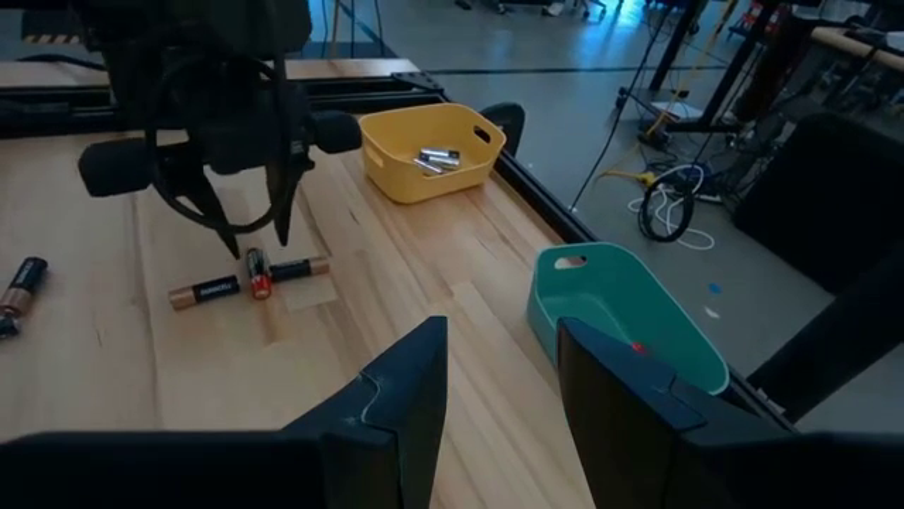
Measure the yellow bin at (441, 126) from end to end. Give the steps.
Physical span: about 16.2 cm
Endpoints: (364, 162), (504, 142)
Span in pixels = sqrt((504 - 364)^2 + (162 - 142)^2) = 141 px
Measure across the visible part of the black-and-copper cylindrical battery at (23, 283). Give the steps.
Physical span: about 4.6 cm
Endpoints: (9, 314), (36, 257)
Span in pixels = sqrt((36 - 9)^2 + (314 - 257)^2) = 63 px
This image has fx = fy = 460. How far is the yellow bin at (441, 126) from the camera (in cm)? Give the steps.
Depth = focal length * physical span / span in pixels = 460 * 16.2 / 141 = 52.9 cm
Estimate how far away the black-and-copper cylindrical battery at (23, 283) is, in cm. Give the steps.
Depth = focal length * physical span / span in pixels = 460 * 4.6 / 63 = 33.6 cm
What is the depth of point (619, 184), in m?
2.36
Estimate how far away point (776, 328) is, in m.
1.75
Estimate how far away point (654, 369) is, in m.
0.08
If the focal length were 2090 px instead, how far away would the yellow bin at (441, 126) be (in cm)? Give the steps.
Depth = focal length * physical span / span in pixels = 2090 * 16.2 / 141 = 240.1 cm
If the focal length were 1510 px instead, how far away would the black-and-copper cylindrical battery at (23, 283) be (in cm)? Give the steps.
Depth = focal length * physical span / span in pixels = 1510 * 4.6 / 63 = 110.3 cm
